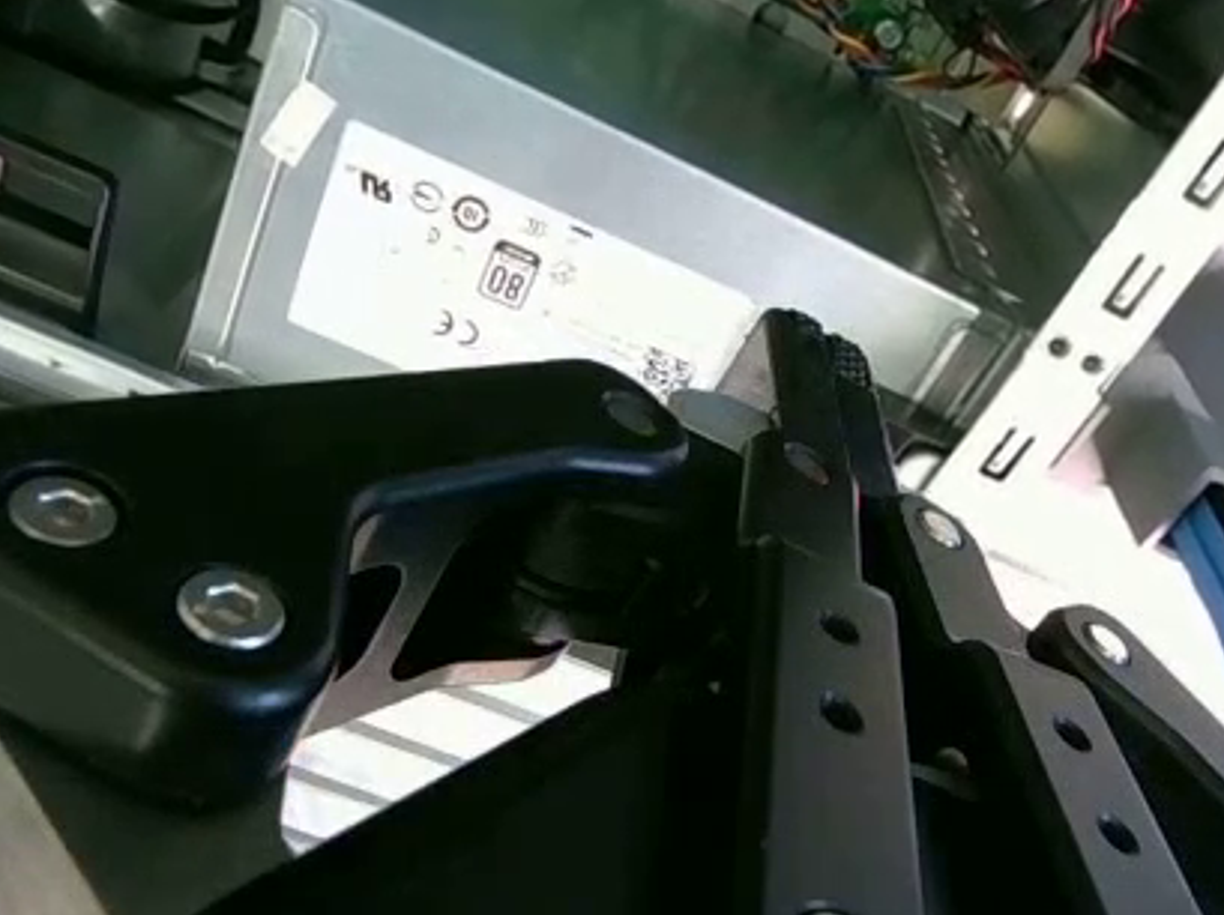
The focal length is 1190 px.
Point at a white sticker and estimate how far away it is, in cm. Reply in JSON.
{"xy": [303, 115], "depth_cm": 20.2}
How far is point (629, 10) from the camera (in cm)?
27.8
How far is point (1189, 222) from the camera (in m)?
0.19
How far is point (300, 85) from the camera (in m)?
0.20
